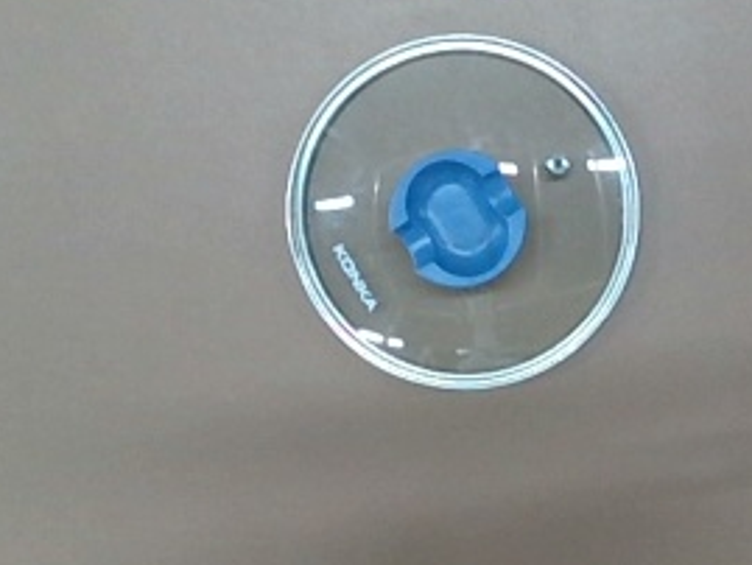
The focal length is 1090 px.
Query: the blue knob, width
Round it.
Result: ~0.05 m.
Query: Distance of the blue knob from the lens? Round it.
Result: ~0.48 m.
